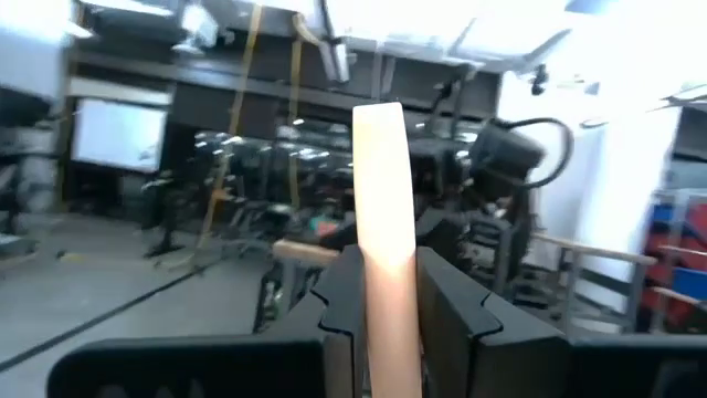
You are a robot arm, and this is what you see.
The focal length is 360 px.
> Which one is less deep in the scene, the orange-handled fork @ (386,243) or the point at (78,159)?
orange-handled fork @ (386,243)
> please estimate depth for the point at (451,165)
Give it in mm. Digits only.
318
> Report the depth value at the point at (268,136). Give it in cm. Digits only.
416.1
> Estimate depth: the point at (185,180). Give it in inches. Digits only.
143.3
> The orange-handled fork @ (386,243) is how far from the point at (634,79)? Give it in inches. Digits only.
192.6
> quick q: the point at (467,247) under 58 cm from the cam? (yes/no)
Yes.
